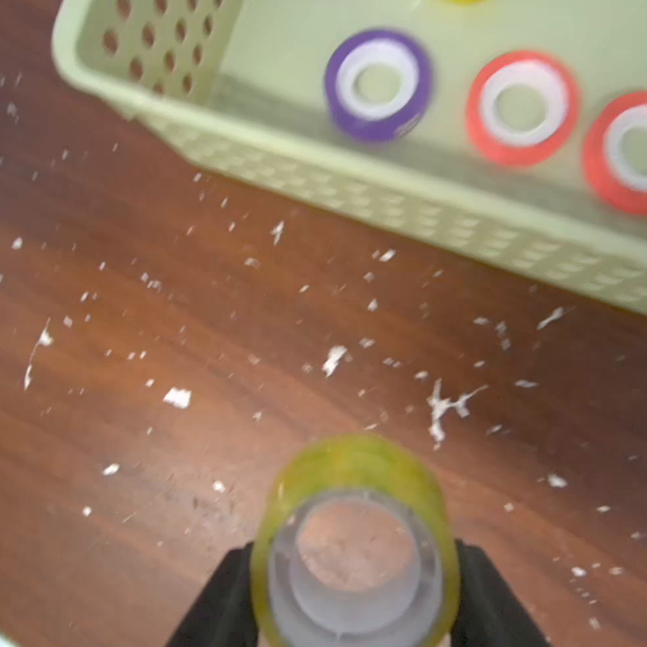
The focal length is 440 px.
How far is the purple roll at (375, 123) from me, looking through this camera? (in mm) Roughly 234 millimeters.
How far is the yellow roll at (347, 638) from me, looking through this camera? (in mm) Roughly 85 millimeters.
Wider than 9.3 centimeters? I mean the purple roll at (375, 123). Nope.
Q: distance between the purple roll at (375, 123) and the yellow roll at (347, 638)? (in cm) Roughly 21.5 centimeters.
